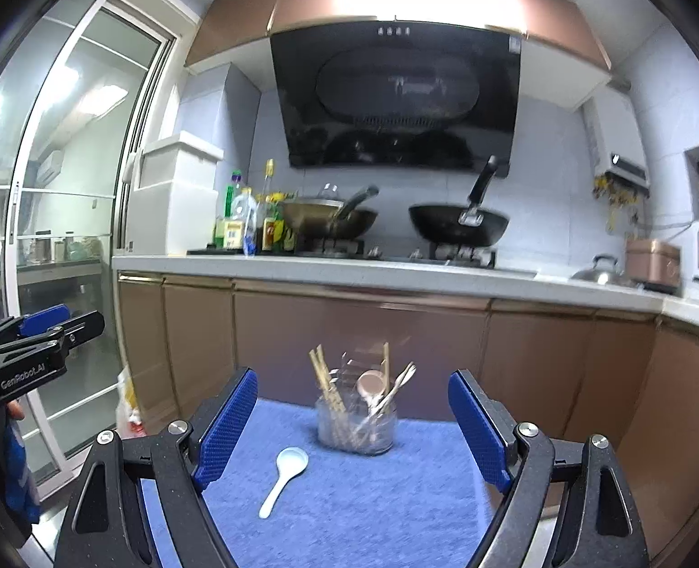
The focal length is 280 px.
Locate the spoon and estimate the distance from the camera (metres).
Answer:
[285, 477], 0.353 metres

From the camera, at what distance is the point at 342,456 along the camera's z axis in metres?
0.428

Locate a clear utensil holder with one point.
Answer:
(356, 428)

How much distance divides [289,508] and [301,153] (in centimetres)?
110.2

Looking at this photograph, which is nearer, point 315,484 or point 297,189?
point 315,484

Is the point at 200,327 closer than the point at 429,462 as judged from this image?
No

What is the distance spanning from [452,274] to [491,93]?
715 millimetres

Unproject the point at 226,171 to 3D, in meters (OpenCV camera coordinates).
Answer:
(-0.491, -0.453, 0.977)

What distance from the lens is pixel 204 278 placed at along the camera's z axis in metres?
0.611

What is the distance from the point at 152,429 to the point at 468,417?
1.132 meters

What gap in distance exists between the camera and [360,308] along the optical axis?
0.543 meters

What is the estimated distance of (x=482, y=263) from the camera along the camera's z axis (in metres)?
0.774

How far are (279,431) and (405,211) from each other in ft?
2.857

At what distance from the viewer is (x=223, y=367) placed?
0.627 m

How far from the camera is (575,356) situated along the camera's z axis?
1.516ft

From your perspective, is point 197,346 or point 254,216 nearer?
point 197,346

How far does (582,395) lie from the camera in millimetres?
462

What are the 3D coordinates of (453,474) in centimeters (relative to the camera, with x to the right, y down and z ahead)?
(17.5, 31.9, 36.7)

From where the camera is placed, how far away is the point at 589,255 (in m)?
0.888
